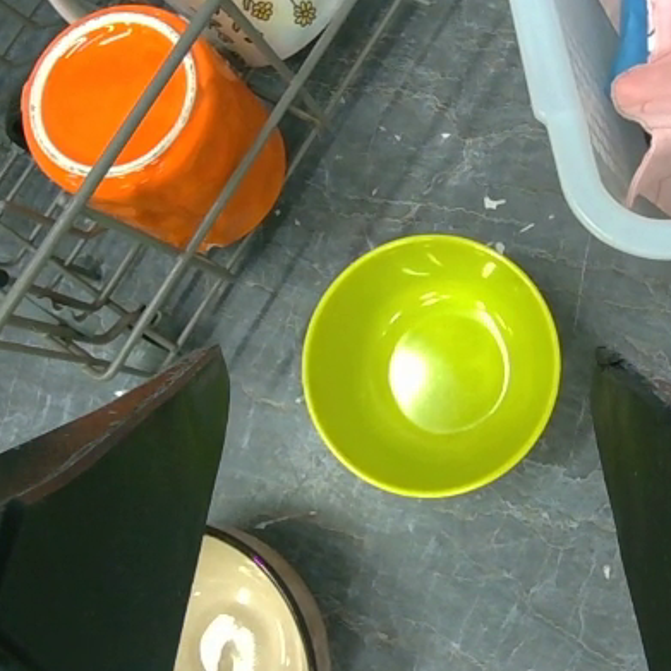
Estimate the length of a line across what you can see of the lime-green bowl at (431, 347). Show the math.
True size ≈ 11.3 cm
Edges: (339, 458), (524, 273)
Size in the image = √((524 − 339)² + (458 − 273)²) = 262 px
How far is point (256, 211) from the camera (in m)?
0.348
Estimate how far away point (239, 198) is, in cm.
33.0
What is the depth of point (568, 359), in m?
0.357
